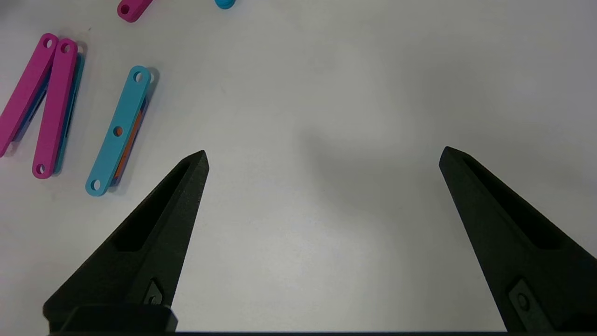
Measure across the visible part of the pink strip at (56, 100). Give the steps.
Physical size ≈ 12.8 cm
Endpoints: (41, 178), (69, 39)
Apparent size = √((69 - 41)² + (178 - 39)²) = 142 px
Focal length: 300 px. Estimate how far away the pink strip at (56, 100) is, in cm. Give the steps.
Distance = focal length × physical size / apparent size = 300 × 12.8 / 142 = 27.0 cm
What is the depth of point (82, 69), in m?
0.283
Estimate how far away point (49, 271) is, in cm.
27.7
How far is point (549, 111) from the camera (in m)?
0.212
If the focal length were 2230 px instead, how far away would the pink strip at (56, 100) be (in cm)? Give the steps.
Distance = focal length × physical size / apparent size = 2230 × 12.8 / 142 = 201.0 cm
